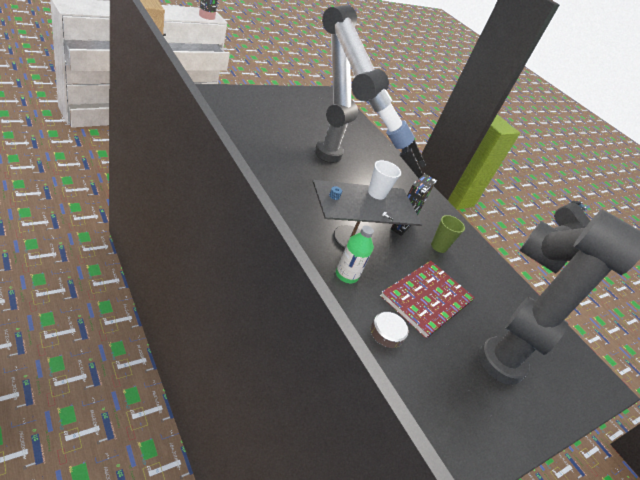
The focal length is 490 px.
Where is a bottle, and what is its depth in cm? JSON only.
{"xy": [355, 256], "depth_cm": 120.7}
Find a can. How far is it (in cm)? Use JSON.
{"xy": [389, 330], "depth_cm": 114.1}
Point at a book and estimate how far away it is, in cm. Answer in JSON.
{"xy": [427, 298], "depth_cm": 128.8}
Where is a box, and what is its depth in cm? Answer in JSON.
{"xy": [416, 199], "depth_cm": 139.4}
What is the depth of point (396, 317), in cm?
117.8
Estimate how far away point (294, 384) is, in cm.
81.5
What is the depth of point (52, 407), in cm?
151.8
